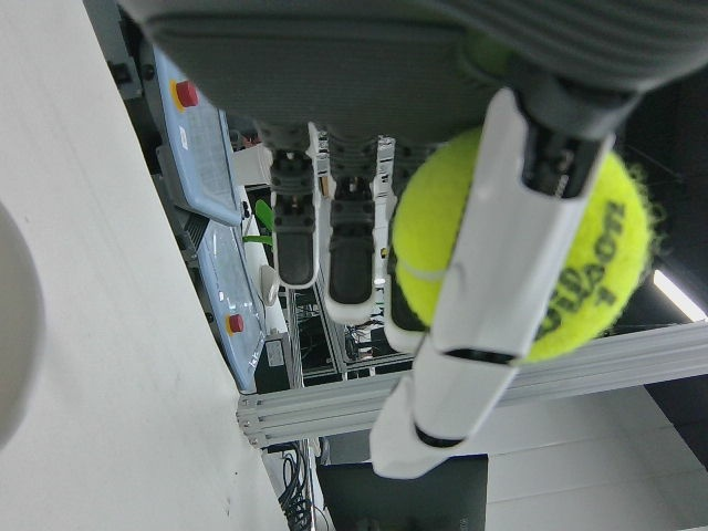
**Question:** Measure how much further back the spot at (x=339, y=497) is relative to the spot at (x=393, y=25).
**Answer:** 37.5 inches, approximately.

**Question:** I wonder if the spot at (x=431, y=137) is further away from the camera than the spot at (x=508, y=149). Write 1 for yes and 0 for no.
**Answer:** 1

**Question:** How far is the ball at (x=589, y=249) from me, looking through this camera?
**Answer:** It's about 3.6 inches away.

**Question:** which is deeper the spot at (x=176, y=487) or the spot at (x=4, y=331)
**Answer:** The spot at (x=176, y=487) lies farther out.

**Question:** i need the depth for the spot at (x=526, y=388)
**Answer:** 22.5 inches.

